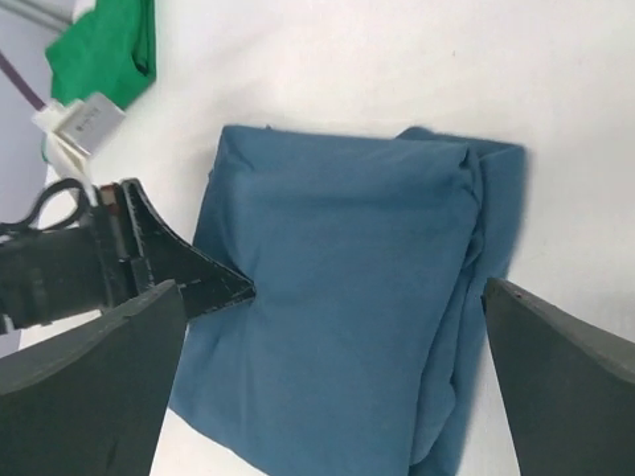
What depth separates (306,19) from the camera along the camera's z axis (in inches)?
16.80

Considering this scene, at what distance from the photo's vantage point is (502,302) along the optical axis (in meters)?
0.13

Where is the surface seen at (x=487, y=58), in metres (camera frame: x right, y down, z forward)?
(0.104, -0.110, 0.308)

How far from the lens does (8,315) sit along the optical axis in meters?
0.30

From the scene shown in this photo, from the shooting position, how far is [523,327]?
0.12 meters

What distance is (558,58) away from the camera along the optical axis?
0.28m

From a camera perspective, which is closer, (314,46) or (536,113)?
(536,113)

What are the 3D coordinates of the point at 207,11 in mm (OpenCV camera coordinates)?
(-115, -238, 539)

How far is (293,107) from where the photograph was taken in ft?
1.36

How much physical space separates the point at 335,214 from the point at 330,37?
0.16m

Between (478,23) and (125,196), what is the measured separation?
0.25 metres

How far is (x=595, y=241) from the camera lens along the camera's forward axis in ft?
0.81

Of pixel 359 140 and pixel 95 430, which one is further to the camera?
pixel 359 140

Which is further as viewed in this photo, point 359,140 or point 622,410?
point 359,140

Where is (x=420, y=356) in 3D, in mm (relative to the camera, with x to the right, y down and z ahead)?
(56, 64, 279)

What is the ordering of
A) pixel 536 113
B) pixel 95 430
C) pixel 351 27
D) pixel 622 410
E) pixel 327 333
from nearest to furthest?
pixel 622 410 → pixel 95 430 → pixel 536 113 → pixel 327 333 → pixel 351 27

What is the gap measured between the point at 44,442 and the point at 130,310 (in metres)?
0.04

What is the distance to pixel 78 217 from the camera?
1.079 ft

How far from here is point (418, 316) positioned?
0.28 metres

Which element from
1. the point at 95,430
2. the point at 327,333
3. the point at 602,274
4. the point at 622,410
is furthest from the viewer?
the point at 327,333

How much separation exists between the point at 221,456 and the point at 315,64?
31.0 cm

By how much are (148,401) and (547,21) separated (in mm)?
289

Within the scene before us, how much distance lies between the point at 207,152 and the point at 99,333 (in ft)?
1.30
